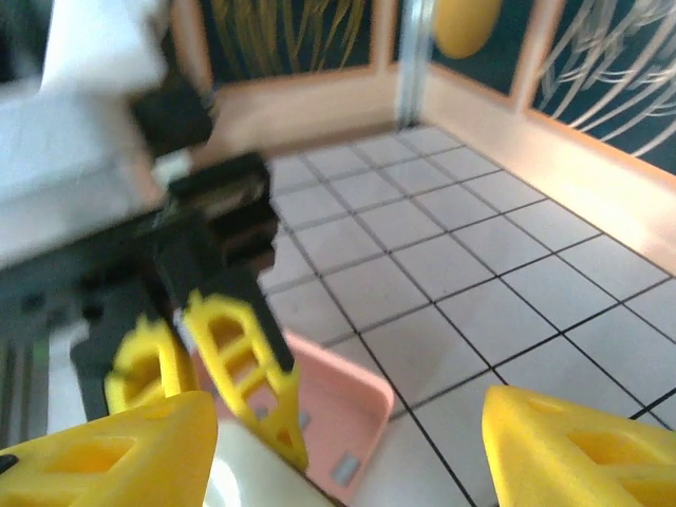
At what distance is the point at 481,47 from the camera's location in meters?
0.694

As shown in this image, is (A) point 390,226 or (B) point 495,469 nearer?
(B) point 495,469

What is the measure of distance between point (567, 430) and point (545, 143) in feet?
2.187

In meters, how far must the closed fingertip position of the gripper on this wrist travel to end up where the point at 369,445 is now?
0.293

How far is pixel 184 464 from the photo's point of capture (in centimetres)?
7.8

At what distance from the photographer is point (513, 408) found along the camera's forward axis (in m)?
0.077

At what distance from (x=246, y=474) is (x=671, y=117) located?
0.595m

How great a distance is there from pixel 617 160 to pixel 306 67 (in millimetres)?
518

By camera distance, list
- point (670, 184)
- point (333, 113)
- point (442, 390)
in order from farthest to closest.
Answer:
point (333, 113) → point (670, 184) → point (442, 390)

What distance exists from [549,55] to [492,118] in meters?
0.139

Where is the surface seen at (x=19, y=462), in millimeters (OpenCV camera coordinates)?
(-49, 31, 63)

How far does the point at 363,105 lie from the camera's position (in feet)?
2.790

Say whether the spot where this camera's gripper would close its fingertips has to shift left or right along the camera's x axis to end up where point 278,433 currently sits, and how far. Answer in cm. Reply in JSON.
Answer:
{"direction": "left", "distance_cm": 2.1}

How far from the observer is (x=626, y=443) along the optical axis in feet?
0.221

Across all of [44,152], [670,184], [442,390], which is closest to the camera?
[44,152]

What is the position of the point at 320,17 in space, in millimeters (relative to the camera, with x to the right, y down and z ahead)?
(-29, -412, 709)

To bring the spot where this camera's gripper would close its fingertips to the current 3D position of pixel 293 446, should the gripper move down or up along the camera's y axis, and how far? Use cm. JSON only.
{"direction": "down", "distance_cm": 2.7}

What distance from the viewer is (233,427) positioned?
0.413ft

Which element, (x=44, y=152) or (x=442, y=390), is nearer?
(x=44, y=152)

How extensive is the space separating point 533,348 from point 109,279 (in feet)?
1.404

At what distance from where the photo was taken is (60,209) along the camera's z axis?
0.068 meters

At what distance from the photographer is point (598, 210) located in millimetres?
590

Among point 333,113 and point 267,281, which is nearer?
point 267,281

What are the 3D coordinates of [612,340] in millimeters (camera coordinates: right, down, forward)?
(296, 89, 446)

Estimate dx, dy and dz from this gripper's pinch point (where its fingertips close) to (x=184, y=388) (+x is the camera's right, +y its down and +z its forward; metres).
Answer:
(-0.049, 0.005, 0.033)

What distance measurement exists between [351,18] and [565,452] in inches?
31.95

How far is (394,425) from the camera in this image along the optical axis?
1.226ft
